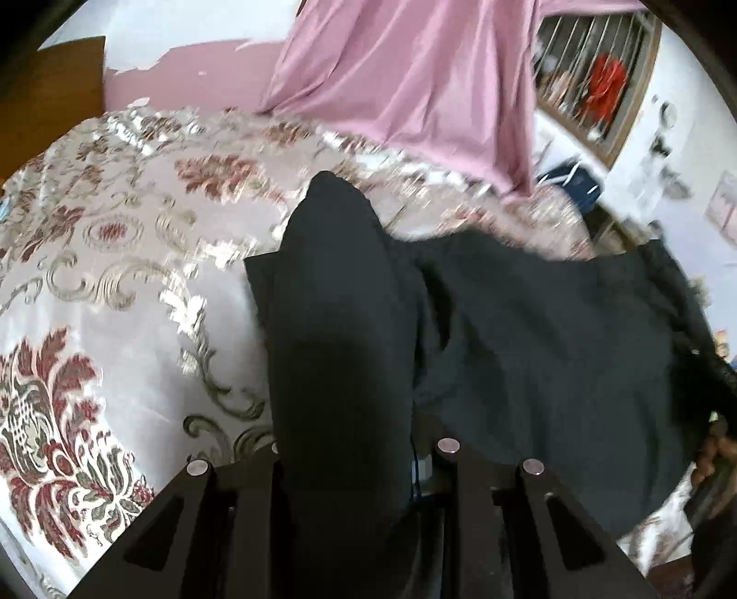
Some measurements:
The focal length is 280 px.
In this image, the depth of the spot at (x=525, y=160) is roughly 0.860 metres.
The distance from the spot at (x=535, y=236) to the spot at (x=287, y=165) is 0.833 metres.
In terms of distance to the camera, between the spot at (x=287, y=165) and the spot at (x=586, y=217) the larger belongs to the spot at (x=586, y=217).
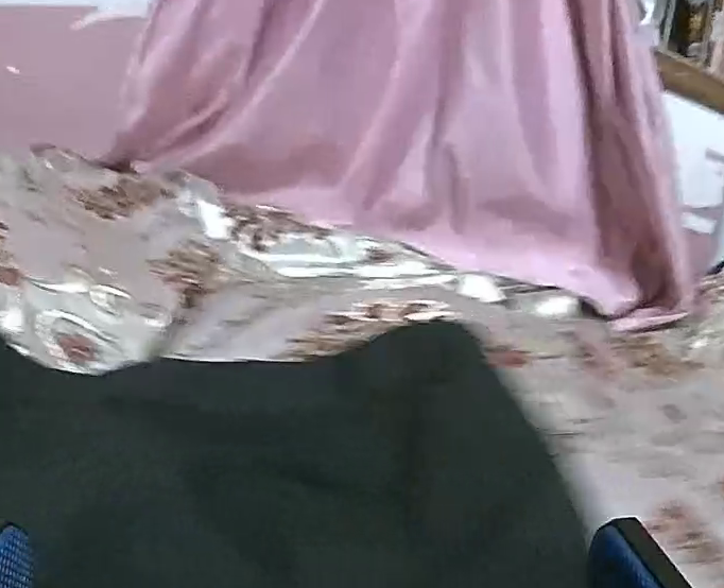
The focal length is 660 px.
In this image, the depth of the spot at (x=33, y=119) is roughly 1.215 metres.
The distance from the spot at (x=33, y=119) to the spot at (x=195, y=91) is 0.384 metres.
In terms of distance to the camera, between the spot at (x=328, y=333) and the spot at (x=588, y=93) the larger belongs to the spot at (x=588, y=93).
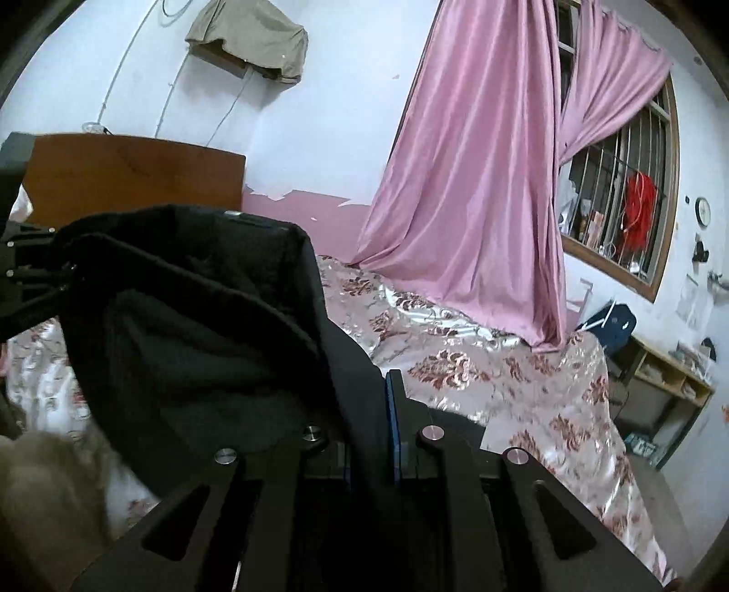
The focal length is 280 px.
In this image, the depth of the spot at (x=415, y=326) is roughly 1.024 metres.
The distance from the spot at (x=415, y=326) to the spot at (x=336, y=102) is 1.281 metres.
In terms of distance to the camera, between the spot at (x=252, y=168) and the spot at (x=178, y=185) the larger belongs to the spot at (x=252, y=168).
